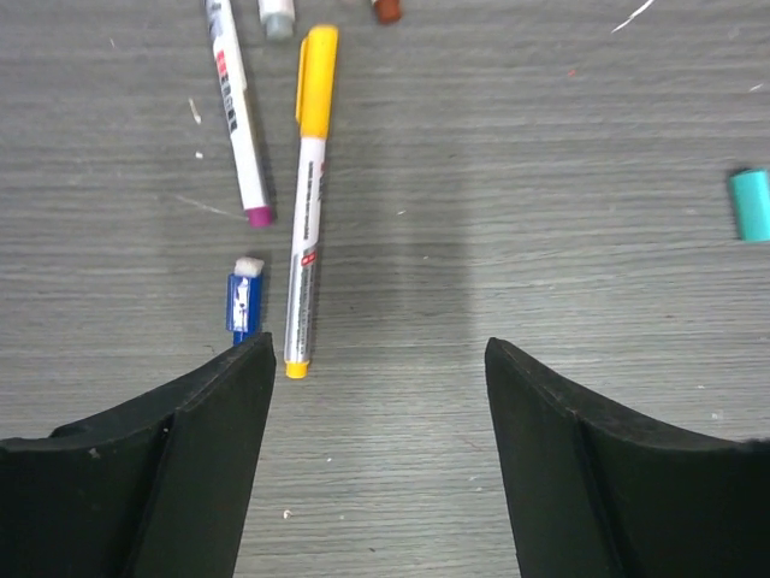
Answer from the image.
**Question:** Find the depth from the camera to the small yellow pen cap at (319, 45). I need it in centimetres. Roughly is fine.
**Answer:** Somewhere near 18 cm.

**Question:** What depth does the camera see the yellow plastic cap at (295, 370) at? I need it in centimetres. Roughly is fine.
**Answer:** Somewhere near 20 cm.

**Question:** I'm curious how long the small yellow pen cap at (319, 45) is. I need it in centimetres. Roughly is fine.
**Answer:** It's 4 cm long.

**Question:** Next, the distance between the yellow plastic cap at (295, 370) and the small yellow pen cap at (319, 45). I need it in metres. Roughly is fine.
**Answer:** Around 0.13 m.

